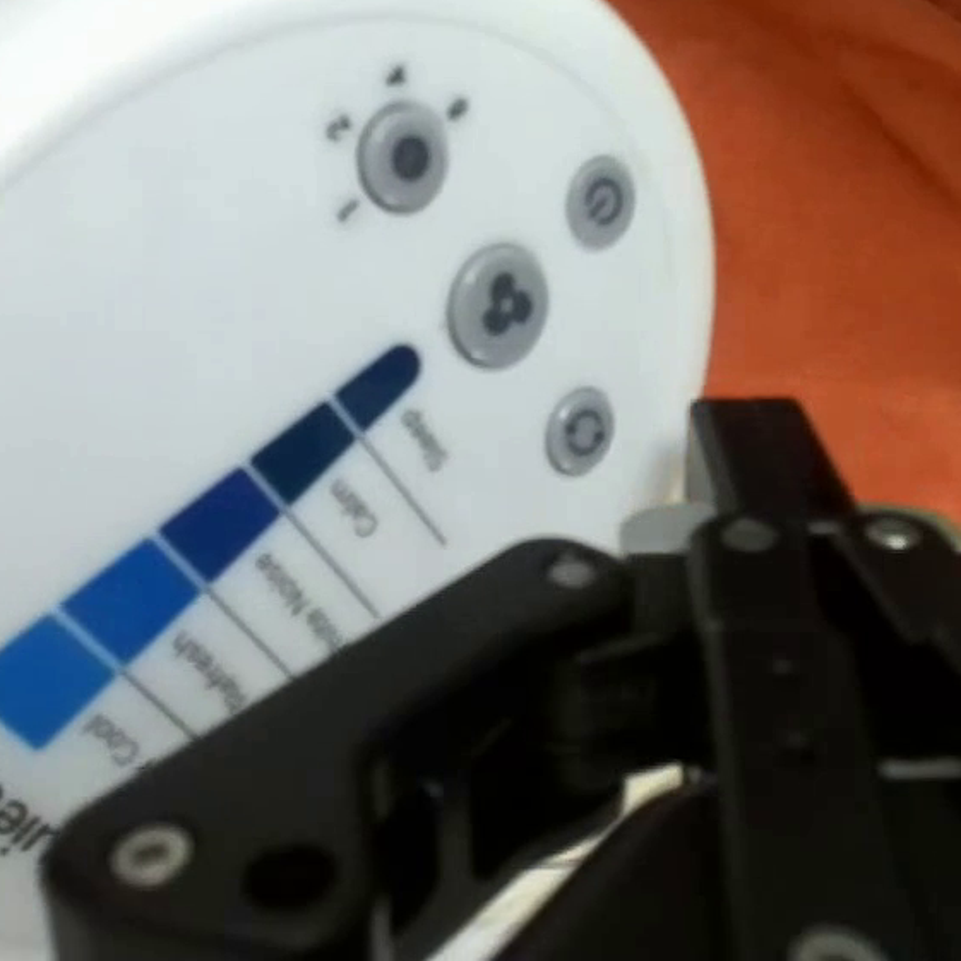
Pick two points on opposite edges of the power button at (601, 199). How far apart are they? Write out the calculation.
Real size: about 1.2 cm
Opposite edges: (601, 156), (601, 249)
Apparent size = 249 - 156 = 93 px
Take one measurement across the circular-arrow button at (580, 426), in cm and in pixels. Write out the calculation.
Real size: about 1.2 cm
Opposite edges: (569, 475), (590, 388)
Apparent size = sqrt((590 - 569)^2 + (475 - 388)^2) = 89 px
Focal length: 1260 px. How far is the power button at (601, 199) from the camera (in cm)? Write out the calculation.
Distance from the camera = focal length * real size / apparent size = 1260 * 1.2 / 93 = 16.3 cm
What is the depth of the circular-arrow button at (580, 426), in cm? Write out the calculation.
Distance from the camera = focal length * real size / apparent size = 1260 * 1.2 / 89 = 17.0 cm
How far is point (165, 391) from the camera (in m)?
0.14
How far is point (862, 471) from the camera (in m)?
0.52
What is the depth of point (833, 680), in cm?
9.6
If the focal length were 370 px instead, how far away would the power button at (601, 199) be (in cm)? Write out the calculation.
Distance from the camera = focal length * real size / apparent size = 370 * 1.2 / 93 = 4.8 cm
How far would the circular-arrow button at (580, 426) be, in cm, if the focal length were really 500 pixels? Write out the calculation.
Distance from the camera = focal length * real size / apparent size = 500 * 1.2 / 89 = 6.7 cm
